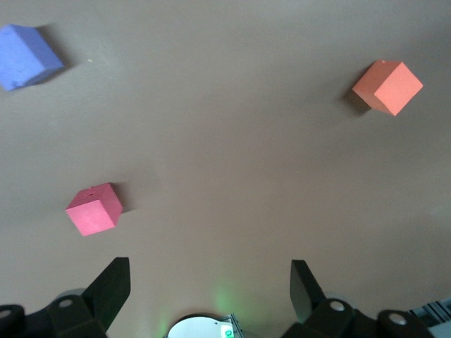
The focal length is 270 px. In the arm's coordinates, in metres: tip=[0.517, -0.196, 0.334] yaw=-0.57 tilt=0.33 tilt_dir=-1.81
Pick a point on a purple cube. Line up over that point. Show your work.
Purple cube: pixel (26, 56)
Spot straight below the gripper: (198, 132)
Error right in the picture ≈ -0.213 m
Error up in the picture ≈ 0.126 m
Picture right, in the arm's axes = (cos(yaw), sin(yaw)) = (cos(-0.57), sin(-0.57)) = (0.842, -0.540)
Picture up, in the arm's axes = (-sin(yaw), cos(yaw)) = (0.540, 0.842)
Move = error right × picture right + error up × picture up = -0.213 × (0.842, -0.540) + 0.126 × (0.540, 0.842) = (-0.111, 0.221) m
Target = tip + move = (0.517, -0.196) + (-0.111, 0.221) = (0.406, 0.025) m
Length of the move = √((-0.111)² + 0.221²) = 0.247 m
Lined up before moving (within 0.02 m)? 0.247 ≥ 0.02, so no
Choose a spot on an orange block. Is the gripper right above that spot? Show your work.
Orange block: pixel (388, 86)
Spot straight below the gripper: (198, 132)
Error right in the picture ≈ 0.293 m
Error up in the picture ≈ 0.074 m
Picture right, in the arm's axes = (cos(yaw), sin(yaw)) = (cos(-0.57), sin(-0.57)) = (0.842, -0.540)
Picture up, in the arm's axes = (-sin(yaw), cos(yaw)) = (0.540, 0.842)
Move = error right × picture right + error up × picture up = 0.293 × (0.842, -0.540) + 0.074 × (0.540, 0.842) = (0.287, -0.096) m
Target = tip + move = (0.517, -0.196) + (0.287, -0.096) = (0.804, -0.292) m
Length of the move = √(0.287² + (-0.096)²) = 0.303 m
Lined up (within 0.02 m)? 0.303 ≥ 0.02, so no
